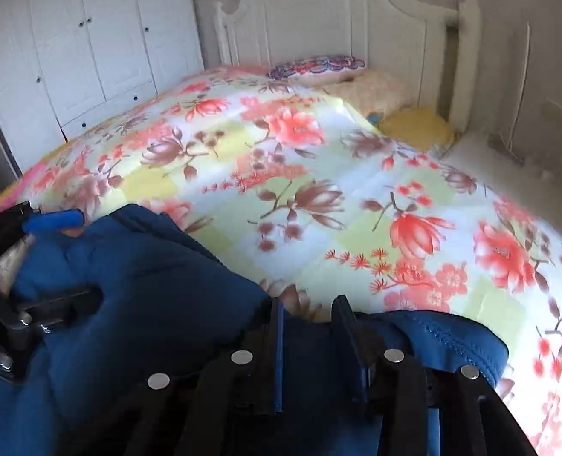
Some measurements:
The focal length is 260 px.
Q1. From where this photo was taken, how far away is the jacket at (154, 280) (millimeters)? No need to be exact.
A1. 130mm.

Q2. I'd like the distance from the camera to the point at (217, 223). Use millimeters. No need to be exact.
A2. 231mm.

Q3. How far back from the lens is the point at (147, 318) (millimeters)? No need to be exact.
A3. 115mm.

Q4. Tell me the distance from the camera to the point at (67, 194). Use millimeters. No need to be exact.
A4. 244mm.

